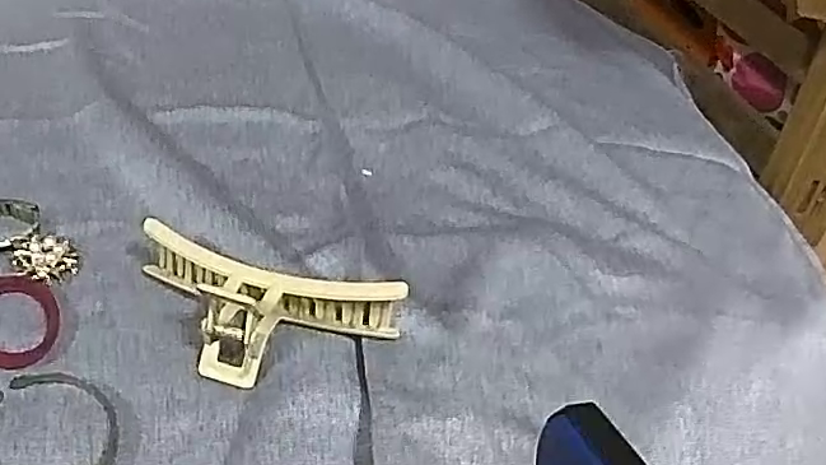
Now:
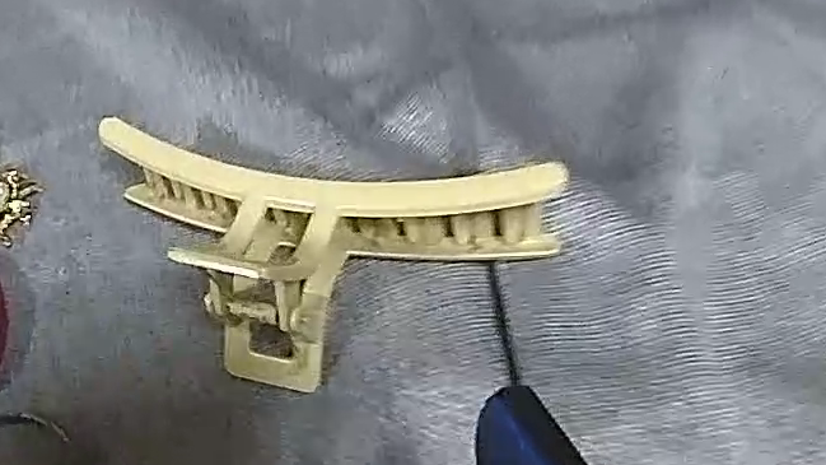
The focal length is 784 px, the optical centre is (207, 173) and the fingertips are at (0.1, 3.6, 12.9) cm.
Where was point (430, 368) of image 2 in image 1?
[319, 383]
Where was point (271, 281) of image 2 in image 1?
[246, 313]
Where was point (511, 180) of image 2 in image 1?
[379, 287]
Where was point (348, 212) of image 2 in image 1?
[287, 292]
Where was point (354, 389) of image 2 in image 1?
[274, 388]
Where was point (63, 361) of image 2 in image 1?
[94, 352]
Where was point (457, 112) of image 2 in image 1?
[352, 261]
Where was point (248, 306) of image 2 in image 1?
[227, 328]
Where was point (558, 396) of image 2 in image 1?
[387, 402]
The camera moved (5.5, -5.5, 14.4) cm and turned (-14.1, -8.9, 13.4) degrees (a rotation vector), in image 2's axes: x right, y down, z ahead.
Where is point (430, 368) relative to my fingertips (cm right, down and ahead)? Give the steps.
In image 1: (319, 383)
Lens distortion: small
With the camera's turn undone = (319, 383) rotated by (14.1, 8.9, -13.4) degrees = (465, 145)
Disparity in y = 145 - 368 = -223 px
Pixels from centre = 145 - 173 = -28 px
Depth = (focal length * move down - pixels from centre * move ahead) / disparity = (784 * (-5.5) - (-28) * 14.4) / (-223) = (-4312 - (-403.2)) / (-223) = -3908.8 / (-223) = 17.5 cm
Right of the camera: about 5.3 cm
Down from the camera: about 4.6 cm
Offset = (right, down, depth) - fingertips = (5.3, 4.6, 17.5) - (0.1, 3.6, 12.9) = (5.2, 1.0, 4.6) cm
Between the fingers? no
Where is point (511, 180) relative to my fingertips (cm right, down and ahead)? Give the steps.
In image 1: (379, 287)
Lens distortion: small
With the camera's turn undone = (379, 287) rotated by (14.1, 8.9, -13.4) degrees = (512, 35)
Disparity in y = 35 - 180 = -145 px
Pixels from centre = 35 - 173 = -138 px
Depth = (focal length * move down - pixels from centre * move ahead) / disparity = (784 * (-5.5) - (-138) * 14.4) / (-145) = (-4312 - (-1987.2)) / (-145) = -2324.8 / (-145) = 16.0 cm
Right of the camera: about 6.5 cm
Down from the camera: about 0.1 cm
Offset = (right, down, depth) - fingertips = (6.5, 0.1, 16.0) - (0.1, 3.6, 12.9) = (6.4, -3.5, 3.1) cm
Between the fingers? no
